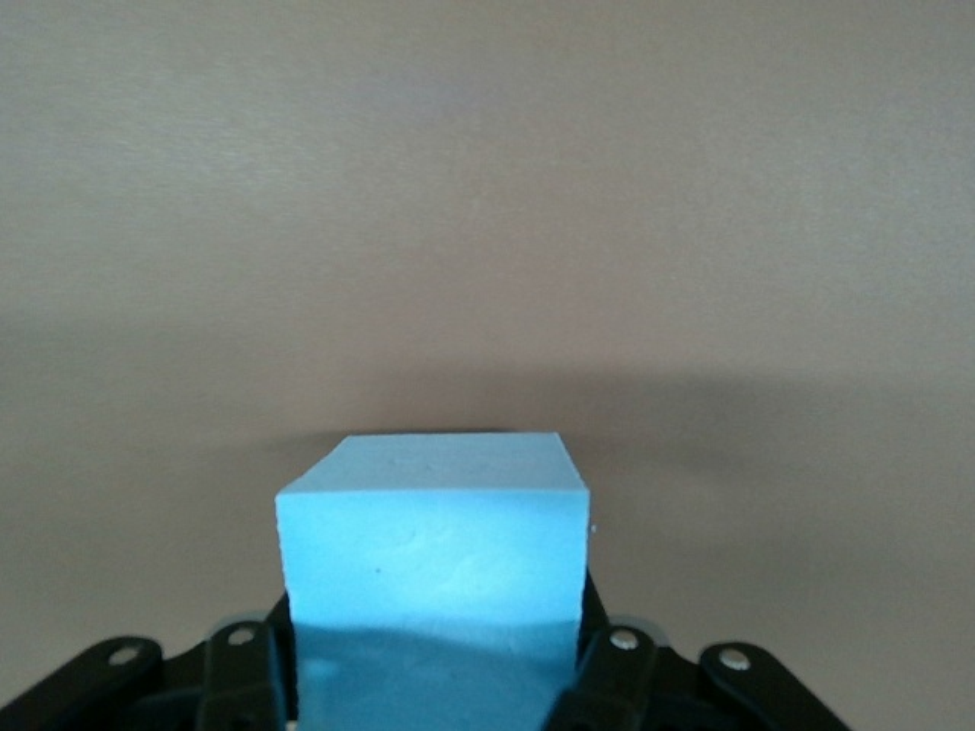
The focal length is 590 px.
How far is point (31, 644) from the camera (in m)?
0.188
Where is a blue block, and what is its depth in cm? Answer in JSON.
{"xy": [434, 547], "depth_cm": 11.7}
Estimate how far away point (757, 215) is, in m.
0.177
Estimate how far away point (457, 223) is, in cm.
17.3
